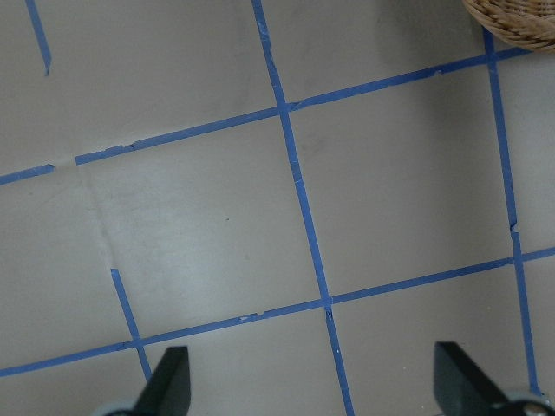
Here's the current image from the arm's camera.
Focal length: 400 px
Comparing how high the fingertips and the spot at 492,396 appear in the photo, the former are higher.
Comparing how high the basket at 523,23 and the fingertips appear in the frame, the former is higher.
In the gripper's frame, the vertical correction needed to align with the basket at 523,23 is 8.4 inches up.
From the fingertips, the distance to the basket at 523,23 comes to 16.1 inches.
